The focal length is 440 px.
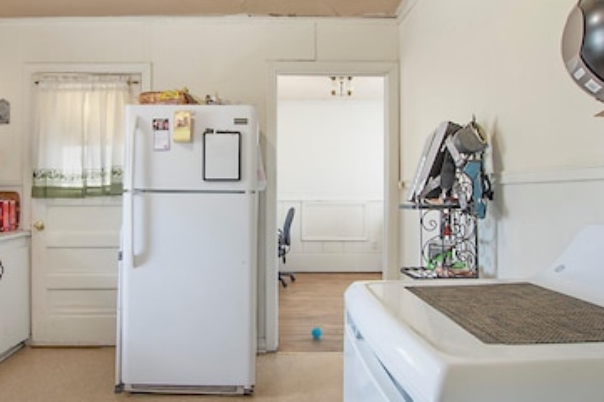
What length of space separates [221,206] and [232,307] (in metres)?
0.58

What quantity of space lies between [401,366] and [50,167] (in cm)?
307

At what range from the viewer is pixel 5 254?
9.06 ft

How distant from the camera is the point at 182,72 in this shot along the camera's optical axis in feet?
10.2

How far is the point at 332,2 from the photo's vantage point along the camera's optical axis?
2.94 meters

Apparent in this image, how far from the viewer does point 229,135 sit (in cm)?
247

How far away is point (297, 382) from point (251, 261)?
81 cm

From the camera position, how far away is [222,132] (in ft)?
8.10

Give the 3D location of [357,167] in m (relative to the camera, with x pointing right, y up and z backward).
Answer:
(0.74, 0.48, -6.29)

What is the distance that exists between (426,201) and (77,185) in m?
2.40

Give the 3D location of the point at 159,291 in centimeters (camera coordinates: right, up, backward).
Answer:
(-81, -50, -243)

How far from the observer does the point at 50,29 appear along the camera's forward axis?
3.03 metres

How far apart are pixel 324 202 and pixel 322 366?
3429mm

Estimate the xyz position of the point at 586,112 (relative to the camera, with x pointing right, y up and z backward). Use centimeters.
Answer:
(82, 26, -138)

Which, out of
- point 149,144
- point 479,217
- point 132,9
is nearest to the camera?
point 479,217

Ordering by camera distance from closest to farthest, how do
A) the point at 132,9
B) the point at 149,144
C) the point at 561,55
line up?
1. the point at 561,55
2. the point at 149,144
3. the point at 132,9

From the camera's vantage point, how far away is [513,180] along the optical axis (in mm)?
1757

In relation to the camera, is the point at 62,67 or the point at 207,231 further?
the point at 62,67

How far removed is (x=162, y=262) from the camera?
7.98 feet

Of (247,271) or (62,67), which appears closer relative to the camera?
(247,271)

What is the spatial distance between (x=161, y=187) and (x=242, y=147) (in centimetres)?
51

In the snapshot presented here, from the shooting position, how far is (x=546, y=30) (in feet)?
5.03

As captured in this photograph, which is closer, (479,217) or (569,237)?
(569,237)
